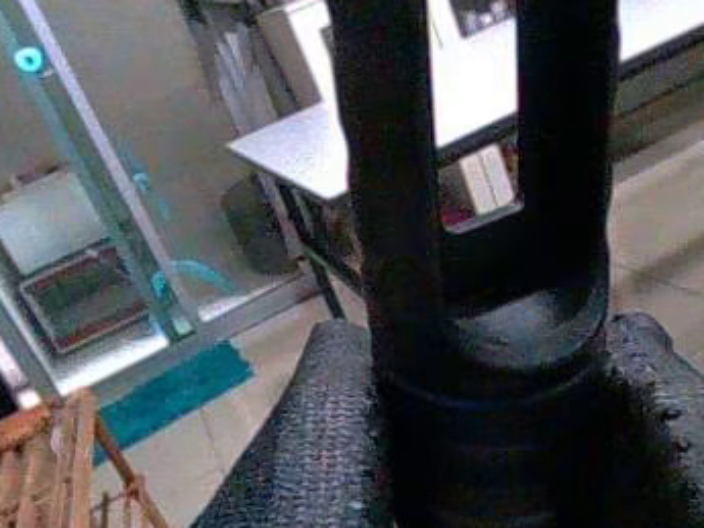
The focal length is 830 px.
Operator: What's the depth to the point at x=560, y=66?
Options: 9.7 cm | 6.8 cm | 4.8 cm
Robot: 6.8 cm
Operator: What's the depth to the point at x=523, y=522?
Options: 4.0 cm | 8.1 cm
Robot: 8.1 cm
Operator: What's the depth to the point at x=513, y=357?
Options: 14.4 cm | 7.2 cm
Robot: 7.2 cm
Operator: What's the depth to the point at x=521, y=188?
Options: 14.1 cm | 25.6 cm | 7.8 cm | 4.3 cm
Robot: 7.8 cm
